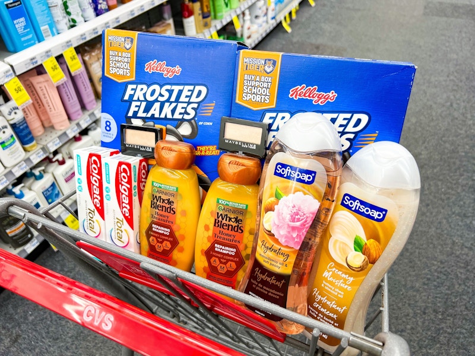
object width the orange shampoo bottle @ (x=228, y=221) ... 7 cm
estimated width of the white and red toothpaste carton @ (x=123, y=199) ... 5 cm
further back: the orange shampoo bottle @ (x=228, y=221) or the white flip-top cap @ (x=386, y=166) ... The orange shampoo bottle
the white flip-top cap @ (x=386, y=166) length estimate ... 7 cm
